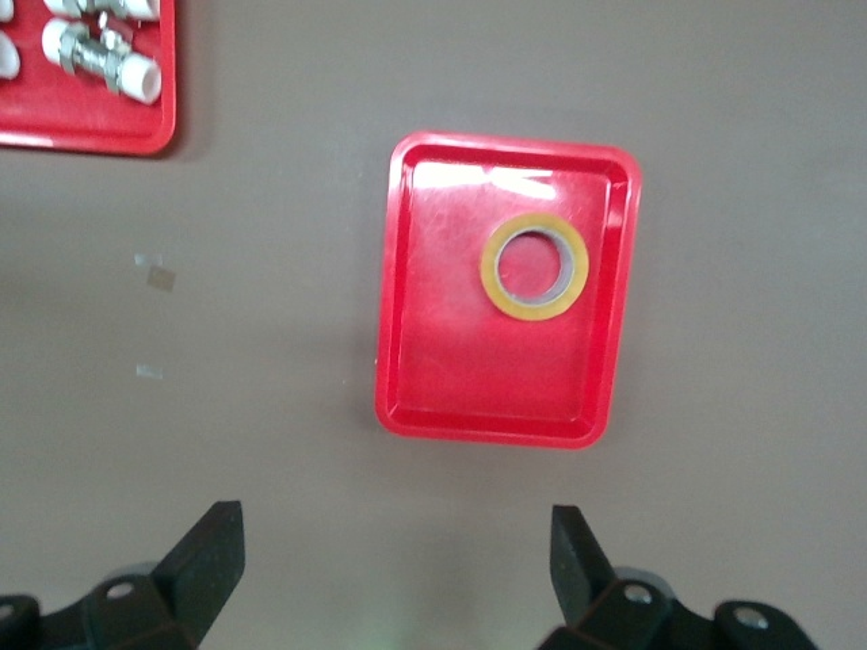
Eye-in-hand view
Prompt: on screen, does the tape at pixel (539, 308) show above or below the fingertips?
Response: above

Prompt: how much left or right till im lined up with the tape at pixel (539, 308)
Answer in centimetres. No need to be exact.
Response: 12 right

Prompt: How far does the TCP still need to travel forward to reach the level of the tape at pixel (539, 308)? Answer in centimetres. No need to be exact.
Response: 39

